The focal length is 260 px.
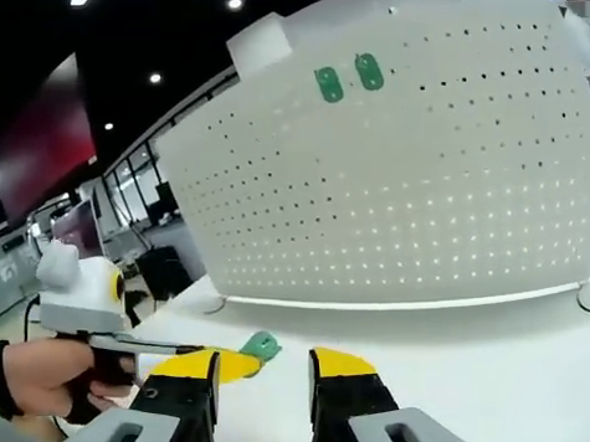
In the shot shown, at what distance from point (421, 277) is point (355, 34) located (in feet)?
1.03

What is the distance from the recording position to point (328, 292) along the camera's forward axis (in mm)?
404

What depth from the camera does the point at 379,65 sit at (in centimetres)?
24.5

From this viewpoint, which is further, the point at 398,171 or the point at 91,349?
the point at 398,171

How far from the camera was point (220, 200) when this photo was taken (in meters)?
0.44

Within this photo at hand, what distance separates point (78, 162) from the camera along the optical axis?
49.5 cm

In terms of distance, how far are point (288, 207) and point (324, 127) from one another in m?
0.13

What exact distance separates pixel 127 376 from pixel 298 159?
309mm

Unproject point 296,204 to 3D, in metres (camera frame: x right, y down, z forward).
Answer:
(0.002, -0.024, 0.370)

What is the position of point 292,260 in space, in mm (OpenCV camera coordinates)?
(-4, 62, 414)

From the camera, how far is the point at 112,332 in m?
0.16

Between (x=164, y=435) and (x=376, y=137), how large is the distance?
0.31 m

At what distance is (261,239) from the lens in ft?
1.40

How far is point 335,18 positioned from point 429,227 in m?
2.87

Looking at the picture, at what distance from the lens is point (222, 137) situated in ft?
1.25

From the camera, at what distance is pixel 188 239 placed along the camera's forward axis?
7.580 feet

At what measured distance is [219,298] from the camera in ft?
1.84

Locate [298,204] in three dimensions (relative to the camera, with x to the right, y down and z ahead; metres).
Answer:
(0.005, -0.023, 0.368)

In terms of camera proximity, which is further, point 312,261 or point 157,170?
point 157,170

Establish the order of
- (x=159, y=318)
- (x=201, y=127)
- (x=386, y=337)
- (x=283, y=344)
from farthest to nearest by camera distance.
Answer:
(x=159, y=318)
(x=201, y=127)
(x=283, y=344)
(x=386, y=337)

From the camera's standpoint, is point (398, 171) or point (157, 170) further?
point (157, 170)

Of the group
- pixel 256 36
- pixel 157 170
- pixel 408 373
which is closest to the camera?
pixel 408 373

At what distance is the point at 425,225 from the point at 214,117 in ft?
1.11
